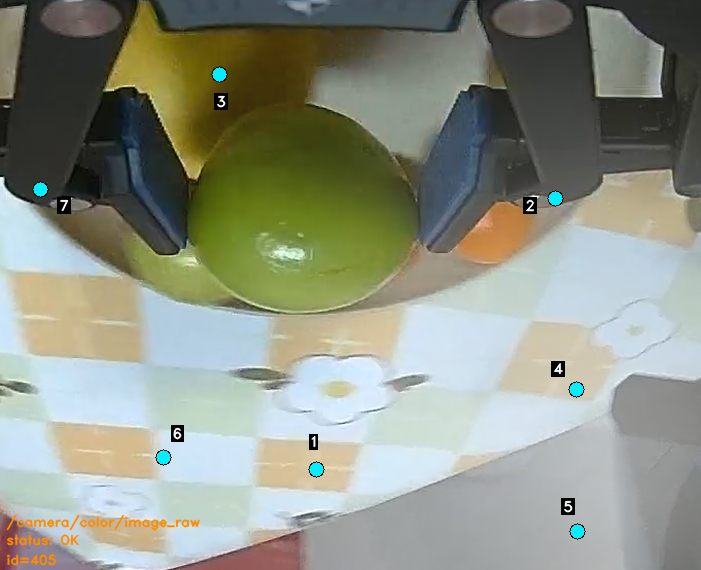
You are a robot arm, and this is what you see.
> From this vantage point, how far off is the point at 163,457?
around 39.0 cm
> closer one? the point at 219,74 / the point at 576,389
the point at 219,74
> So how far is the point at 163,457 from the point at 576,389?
around 21.6 cm
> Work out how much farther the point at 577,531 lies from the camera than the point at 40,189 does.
around 109.1 cm
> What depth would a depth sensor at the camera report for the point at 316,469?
around 40.7 cm
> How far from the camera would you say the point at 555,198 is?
around 10.1 cm
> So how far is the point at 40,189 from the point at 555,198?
around 6.7 cm
